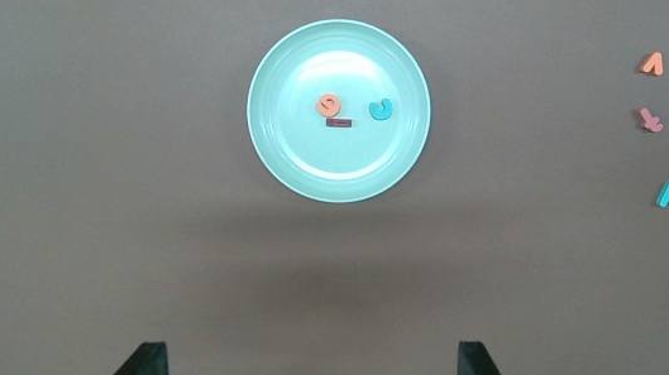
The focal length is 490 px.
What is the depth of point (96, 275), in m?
0.576
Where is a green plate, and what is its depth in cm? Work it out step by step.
Location: (291, 149)
Edge pixels: (247, 111), (430, 111)
Span in the image = 430 - 247 = 183 px
True span ≈ 19.8 cm
Distance = focal length * true span / span in the image = 490 * 19.8 / 183 = 53.0 cm
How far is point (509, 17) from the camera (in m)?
0.541
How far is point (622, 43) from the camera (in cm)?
54.7
